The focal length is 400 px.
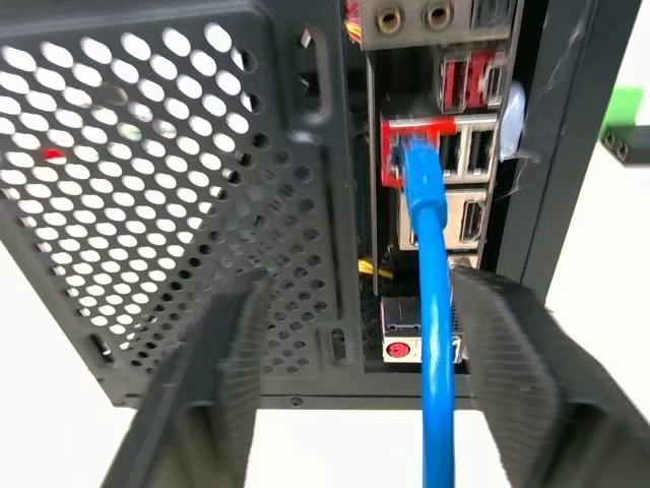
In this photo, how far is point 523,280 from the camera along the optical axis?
0.15 m

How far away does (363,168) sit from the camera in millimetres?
130

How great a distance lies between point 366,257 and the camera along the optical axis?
5.85 inches

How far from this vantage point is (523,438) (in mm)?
69

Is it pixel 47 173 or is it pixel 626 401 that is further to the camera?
pixel 47 173

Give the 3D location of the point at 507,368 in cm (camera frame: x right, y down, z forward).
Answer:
(3.4, 2.3, 7.3)

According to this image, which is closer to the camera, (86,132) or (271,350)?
(86,132)

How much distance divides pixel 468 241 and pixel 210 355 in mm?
105

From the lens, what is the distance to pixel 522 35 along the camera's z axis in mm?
105

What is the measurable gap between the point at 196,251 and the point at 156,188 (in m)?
0.03

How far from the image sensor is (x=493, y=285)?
0.08 m

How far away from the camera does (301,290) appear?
0.505ft

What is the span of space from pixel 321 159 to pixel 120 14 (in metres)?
0.06

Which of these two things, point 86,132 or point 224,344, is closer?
point 224,344

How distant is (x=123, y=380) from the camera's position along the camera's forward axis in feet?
0.62

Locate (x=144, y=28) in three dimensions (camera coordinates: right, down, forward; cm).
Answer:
(-4.5, -5.5, 10.2)

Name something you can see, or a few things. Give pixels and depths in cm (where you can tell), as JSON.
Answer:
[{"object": "red-framed port", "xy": [387, 155], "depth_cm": 12.3}, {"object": "blue ethernet cable", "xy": [433, 264]}]

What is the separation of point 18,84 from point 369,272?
125mm
